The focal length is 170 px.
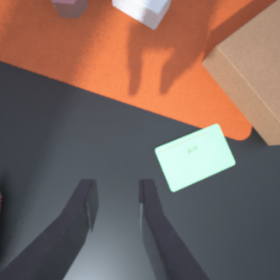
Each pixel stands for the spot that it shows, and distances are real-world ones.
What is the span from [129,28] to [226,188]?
9.10 inches

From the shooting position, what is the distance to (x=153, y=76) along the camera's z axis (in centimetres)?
20.8

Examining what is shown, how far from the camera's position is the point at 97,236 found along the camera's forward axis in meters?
0.187

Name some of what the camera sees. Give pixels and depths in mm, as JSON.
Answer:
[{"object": "card", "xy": [194, 157], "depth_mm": 202}]

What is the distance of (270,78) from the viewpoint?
0.181 m

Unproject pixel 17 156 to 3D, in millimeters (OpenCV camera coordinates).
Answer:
(-136, 17, 187)

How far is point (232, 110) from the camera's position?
213 mm

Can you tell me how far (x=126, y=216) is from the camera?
0.629 ft

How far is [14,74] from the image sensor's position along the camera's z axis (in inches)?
7.67

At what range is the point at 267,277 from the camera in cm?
20.0

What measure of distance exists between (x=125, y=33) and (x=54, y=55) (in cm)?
9.0

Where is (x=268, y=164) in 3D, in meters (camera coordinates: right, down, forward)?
(0.160, 0.030, 0.213)

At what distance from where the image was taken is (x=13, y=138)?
0.618 ft
